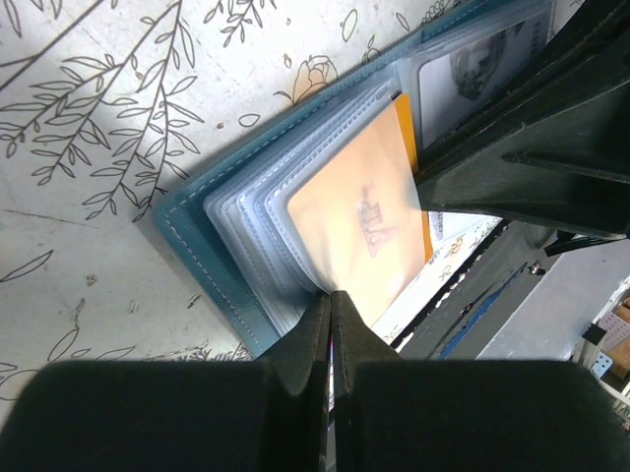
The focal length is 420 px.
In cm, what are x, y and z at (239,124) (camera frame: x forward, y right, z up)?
(11.3, -2.0, 2.9)

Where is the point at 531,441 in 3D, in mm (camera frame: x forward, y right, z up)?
(29, 16, -15)

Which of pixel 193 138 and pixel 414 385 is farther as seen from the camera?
pixel 193 138

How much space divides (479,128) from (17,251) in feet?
0.449

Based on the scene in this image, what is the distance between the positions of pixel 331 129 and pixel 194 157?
0.039 metres

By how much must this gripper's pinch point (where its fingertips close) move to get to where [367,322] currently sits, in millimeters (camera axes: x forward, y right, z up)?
(26, 15, -16)

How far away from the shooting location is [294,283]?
0.136m

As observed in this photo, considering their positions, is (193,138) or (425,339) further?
(425,339)

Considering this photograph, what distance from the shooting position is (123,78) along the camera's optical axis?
92 millimetres

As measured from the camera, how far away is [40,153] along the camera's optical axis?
0.089 m

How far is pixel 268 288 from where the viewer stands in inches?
5.22

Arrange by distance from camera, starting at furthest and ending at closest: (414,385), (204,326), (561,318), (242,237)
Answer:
(561,318) → (204,326) → (242,237) → (414,385)

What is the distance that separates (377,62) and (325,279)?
0.071 meters

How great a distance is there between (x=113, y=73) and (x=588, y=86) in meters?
0.127

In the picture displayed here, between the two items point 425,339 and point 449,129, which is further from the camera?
point 425,339

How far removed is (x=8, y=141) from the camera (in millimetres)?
85

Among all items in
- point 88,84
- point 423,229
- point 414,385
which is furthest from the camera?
point 423,229

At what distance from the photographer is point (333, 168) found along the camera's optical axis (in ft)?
0.408

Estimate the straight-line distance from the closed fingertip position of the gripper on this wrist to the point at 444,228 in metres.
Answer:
0.079

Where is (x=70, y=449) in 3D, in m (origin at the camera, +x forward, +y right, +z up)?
(0.031, -0.017, -0.015)

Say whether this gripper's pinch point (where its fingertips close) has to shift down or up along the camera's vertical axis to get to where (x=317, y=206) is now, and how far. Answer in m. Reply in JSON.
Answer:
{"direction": "up", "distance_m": 0.029}

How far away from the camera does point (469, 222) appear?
0.712 feet

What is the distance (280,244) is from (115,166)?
0.154 ft

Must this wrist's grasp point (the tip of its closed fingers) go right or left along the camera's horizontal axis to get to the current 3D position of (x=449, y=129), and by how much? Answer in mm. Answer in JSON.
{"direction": "right", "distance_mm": 45}

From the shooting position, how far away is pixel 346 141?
0.126m

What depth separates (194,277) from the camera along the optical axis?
0.125 metres

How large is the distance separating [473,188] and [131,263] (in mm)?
115
